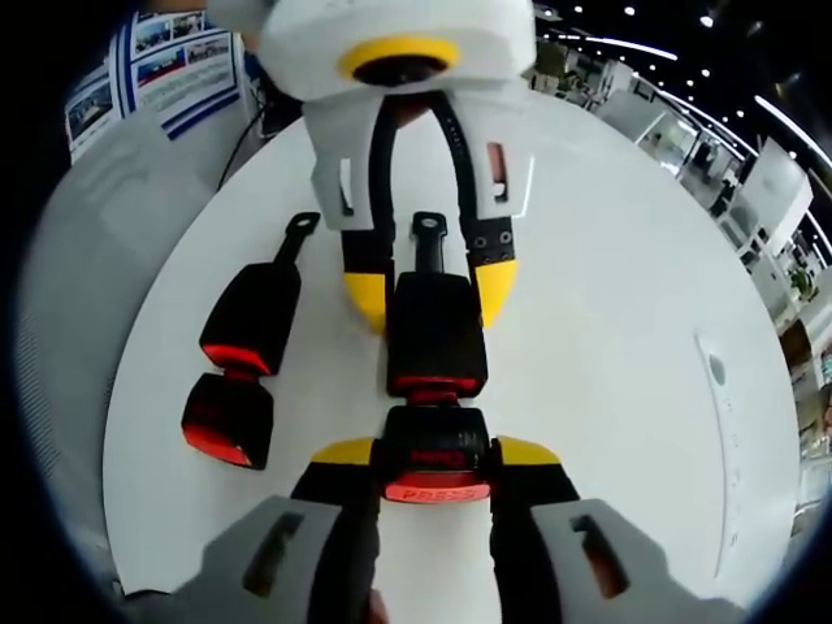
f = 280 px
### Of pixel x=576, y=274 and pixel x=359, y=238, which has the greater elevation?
Pixel x=359, y=238

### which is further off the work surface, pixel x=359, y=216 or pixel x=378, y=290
Pixel x=359, y=216

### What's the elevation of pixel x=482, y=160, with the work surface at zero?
0.101 metres

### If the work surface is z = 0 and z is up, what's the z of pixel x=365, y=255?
0.054 metres

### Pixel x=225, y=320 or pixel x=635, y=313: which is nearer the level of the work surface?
Pixel x=635, y=313

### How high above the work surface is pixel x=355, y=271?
0.045 metres

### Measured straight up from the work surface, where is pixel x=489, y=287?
0.042 metres

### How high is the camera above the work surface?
0.148 metres

